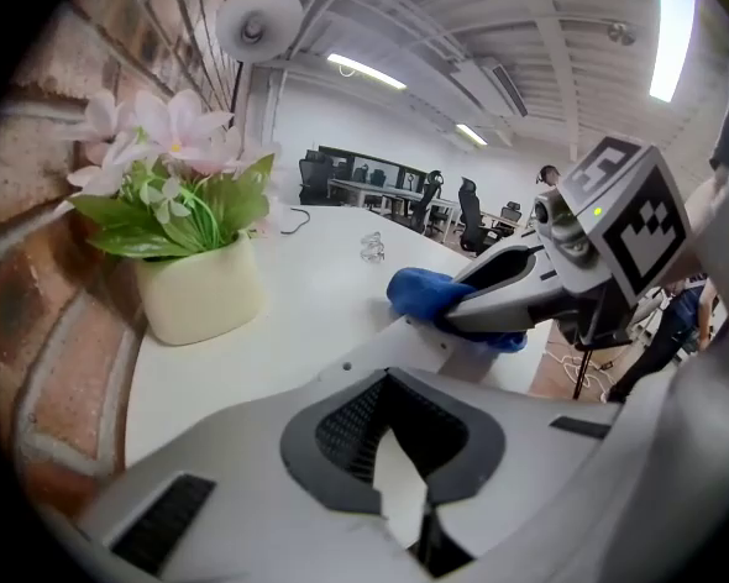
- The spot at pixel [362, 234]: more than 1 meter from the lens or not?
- no
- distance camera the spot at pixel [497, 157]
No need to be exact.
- about 3.29 meters
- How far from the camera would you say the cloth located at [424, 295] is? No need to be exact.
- about 0.16 meters
